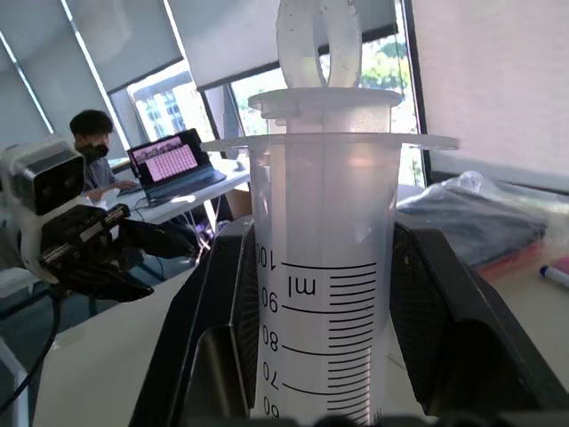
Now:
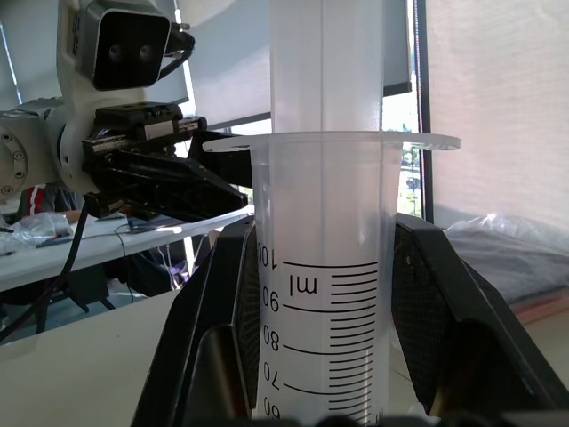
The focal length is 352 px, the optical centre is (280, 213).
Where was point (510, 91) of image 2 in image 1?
[500, 29]
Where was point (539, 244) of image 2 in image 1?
[507, 209]
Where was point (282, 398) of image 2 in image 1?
moved
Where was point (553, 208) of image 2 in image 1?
[546, 151]
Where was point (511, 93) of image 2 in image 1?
[501, 32]
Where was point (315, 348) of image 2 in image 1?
moved
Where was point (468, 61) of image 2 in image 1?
out of view
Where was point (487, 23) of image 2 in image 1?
out of view
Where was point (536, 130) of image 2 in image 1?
[528, 70]
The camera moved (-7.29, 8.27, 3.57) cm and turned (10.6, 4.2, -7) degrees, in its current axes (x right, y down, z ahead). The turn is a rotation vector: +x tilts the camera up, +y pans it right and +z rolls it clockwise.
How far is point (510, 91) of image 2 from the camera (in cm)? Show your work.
Same point in image 1: (500, 29)
Lens distortion: small
With the camera's turn undone = (500, 29) rotated by (-10.6, -4.2, 7) degrees = (467, 134)
Disparity in x = 467 - 510 = -43 px
Pixels from centre = 467 - 280 = 187 px
Depth = (focal length * move right - pixels from centre * move ahead) / disparity = (352 * (-7.29) - 187 * 3.57) / (-43) = (-2566.08 - 667.59) / (-43) = -3233.67 / (-43) = 75.2 cm
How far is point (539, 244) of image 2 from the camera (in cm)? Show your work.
Same point in image 1: (507, 209)
Lens distortion: small
With the camera's turn undone = (507, 209) rotated by (-10.6, -4.2, 7) degrees = (471, 299)
Disparity in x = 471 - 539 = -68 px
Pixels from centre = 471 - 280 = 191 px
Depth = (focal length * move right - pixels from centre * move ahead) / disparity = (352 * (-7.29) - 191 * 3.57) / (-68) = (-2566.08 - 681.87) / (-68) = -3247.95 / (-68) = 47.8 cm
